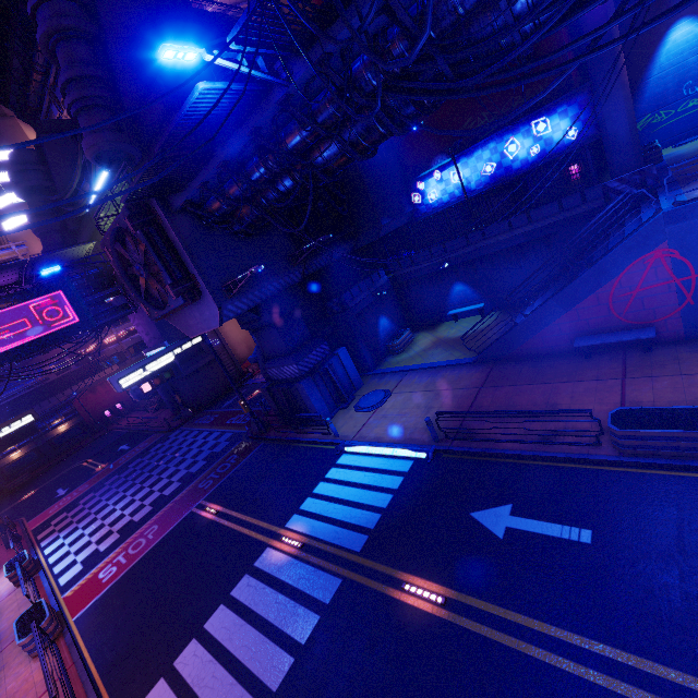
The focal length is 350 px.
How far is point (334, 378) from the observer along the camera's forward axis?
19.5m

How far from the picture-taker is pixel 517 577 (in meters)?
8.01

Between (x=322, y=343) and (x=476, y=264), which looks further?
(x=476, y=264)

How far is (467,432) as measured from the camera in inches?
492

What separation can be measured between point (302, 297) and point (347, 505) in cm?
1127

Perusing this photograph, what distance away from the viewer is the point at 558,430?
34.2 ft

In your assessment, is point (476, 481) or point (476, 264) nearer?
point (476, 481)

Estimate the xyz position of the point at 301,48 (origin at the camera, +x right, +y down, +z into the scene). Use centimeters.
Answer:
(-81, -512, 595)

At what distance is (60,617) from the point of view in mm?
13836

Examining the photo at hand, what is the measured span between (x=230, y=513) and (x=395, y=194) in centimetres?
2391

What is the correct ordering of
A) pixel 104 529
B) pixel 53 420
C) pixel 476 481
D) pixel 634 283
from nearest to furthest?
pixel 476 481 < pixel 634 283 < pixel 104 529 < pixel 53 420

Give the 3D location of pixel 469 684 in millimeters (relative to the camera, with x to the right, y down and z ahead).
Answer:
(2311, 6430, 6691)

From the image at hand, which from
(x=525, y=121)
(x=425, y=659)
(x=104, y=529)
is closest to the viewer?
(x=425, y=659)

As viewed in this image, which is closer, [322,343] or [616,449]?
[616,449]

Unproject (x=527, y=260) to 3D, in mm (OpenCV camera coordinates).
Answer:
(10155, -5062, 19875)

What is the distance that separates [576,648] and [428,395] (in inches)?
428

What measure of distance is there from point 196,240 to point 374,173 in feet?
50.9

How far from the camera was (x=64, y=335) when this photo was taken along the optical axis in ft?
90.1

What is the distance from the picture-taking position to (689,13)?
20.5 m

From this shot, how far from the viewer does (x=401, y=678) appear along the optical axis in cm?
724

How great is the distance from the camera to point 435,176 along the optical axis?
86.9ft

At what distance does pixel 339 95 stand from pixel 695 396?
13.1 metres

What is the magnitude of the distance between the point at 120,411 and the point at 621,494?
55.1m
